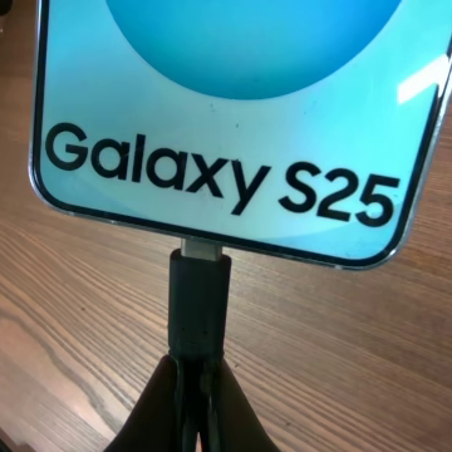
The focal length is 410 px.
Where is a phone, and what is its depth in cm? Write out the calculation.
Position in the image: (239, 114)
Endpoints: (33, 134), (437, 134)
Apparent size = 437 - 33 = 404 px
Physical size ≈ 6.9 cm
Distance from the camera = focal length × physical size / apparent size = 410 × 6.9 / 404 = 7.0 cm
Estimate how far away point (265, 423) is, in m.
0.342
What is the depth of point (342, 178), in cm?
6.7
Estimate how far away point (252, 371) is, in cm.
36.0
